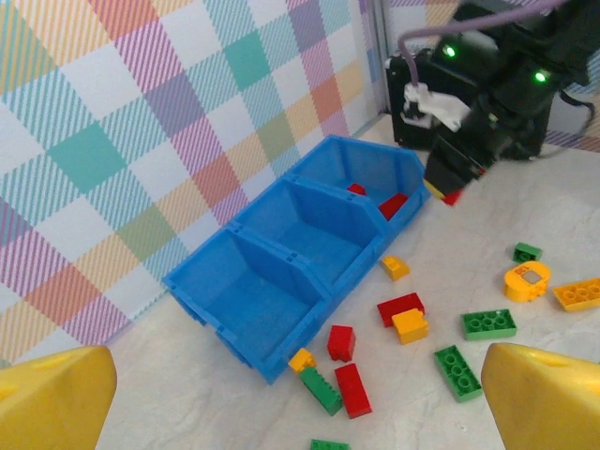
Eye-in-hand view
Prompt: With the blue tray at 277,269 in the right hand and the green brick at 463,383 in the left, each pinched across its width, which hand has the smaller gap between its fingers, left arm or right arm?
Response: left arm

Prompt: Would the red lego at 342,339 have to shift right in the image to move horizontally toward the green brick at 463,383?
Response: yes

Prompt: From the camera's view, would pushing the red lego at 342,339 on its left side make it slide toward the green brick at 463,383?
Response: yes

Prompt: Set down on a tray, which would leave more free space on it, the red lego at 342,339 or the blue tray at 277,269?
Response: the red lego

